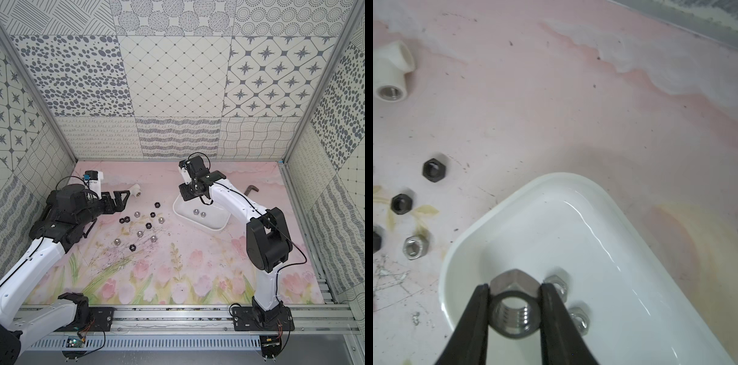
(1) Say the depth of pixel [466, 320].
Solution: 6.7 cm.
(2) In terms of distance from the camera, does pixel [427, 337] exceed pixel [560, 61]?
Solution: No.
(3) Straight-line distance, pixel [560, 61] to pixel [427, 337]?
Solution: 34.4 cm.
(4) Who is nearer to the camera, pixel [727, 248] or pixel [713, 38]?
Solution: Pixel [727, 248].
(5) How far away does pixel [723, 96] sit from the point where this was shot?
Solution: 28.3 cm.
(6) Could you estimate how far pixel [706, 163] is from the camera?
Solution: 26.7 cm.
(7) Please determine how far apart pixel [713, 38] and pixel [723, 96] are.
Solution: 7.2 cm.
